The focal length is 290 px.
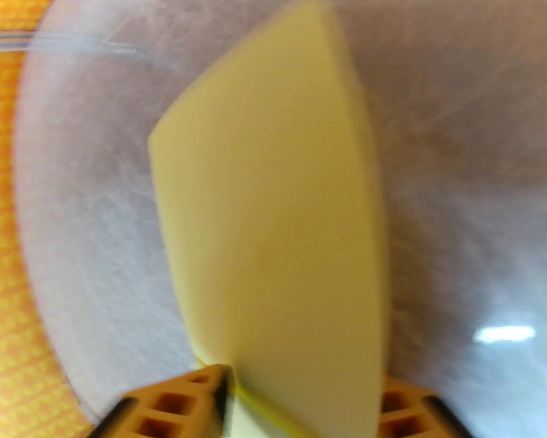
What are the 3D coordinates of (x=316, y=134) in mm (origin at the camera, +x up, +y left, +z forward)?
(26, -12, 75)

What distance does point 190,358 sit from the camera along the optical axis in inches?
5.06

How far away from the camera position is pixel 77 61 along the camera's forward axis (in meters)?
0.141

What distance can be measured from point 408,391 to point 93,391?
1.275ft

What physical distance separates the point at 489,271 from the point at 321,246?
0.049 meters

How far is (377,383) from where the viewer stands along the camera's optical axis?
7.2 cm

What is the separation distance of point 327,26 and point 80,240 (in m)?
0.194

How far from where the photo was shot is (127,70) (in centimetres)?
11.2

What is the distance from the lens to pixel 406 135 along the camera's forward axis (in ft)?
0.214

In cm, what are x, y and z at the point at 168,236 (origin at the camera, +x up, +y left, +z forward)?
(-0.3, 4.4, 11.5)

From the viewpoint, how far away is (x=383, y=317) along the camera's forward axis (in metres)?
0.078

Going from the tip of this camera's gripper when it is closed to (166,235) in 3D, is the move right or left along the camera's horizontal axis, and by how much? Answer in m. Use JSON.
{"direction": "left", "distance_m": 0.040}

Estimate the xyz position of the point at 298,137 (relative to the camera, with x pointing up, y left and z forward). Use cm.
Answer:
(2.5, -0.7, 7.7)

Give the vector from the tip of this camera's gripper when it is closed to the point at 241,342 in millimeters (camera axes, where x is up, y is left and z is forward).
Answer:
(5, 6, 6)

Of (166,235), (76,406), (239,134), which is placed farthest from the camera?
(76,406)

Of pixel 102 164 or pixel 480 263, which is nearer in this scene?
pixel 480 263

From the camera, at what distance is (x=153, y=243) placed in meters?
0.122

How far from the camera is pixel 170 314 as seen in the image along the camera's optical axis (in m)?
0.128

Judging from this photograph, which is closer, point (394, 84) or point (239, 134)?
point (394, 84)

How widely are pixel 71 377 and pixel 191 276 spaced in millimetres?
468

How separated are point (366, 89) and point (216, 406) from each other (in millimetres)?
95

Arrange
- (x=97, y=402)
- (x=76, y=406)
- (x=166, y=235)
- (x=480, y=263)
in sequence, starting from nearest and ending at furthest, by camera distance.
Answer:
1. (x=480, y=263)
2. (x=166, y=235)
3. (x=97, y=402)
4. (x=76, y=406)

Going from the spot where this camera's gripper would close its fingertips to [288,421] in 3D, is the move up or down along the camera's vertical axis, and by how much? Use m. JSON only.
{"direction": "down", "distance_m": 0.023}

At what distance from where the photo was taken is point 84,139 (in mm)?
142

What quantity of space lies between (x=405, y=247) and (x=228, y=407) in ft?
0.246

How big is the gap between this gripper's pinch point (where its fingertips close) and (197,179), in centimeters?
6.7

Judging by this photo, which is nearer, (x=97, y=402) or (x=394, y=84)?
(x=394, y=84)
